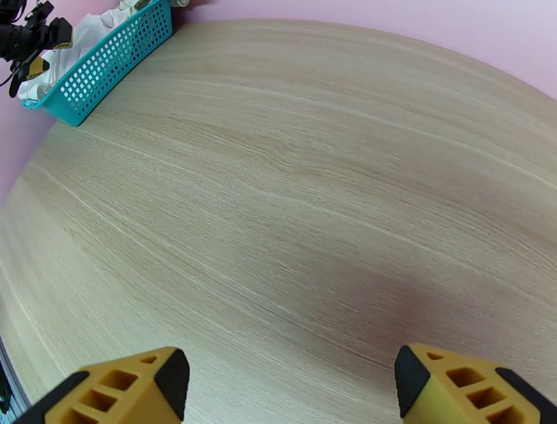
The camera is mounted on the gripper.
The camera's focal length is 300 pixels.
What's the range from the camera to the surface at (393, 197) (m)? The surface at (393, 197) sits about 0.230 metres away.
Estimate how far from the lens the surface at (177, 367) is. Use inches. Approximately 3.2 inches.
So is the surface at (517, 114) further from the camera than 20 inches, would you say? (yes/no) no
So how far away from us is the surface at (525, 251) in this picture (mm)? 185 millimetres.
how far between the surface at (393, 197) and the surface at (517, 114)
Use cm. approx 22.4 centimetres
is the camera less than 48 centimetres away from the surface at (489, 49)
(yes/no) yes
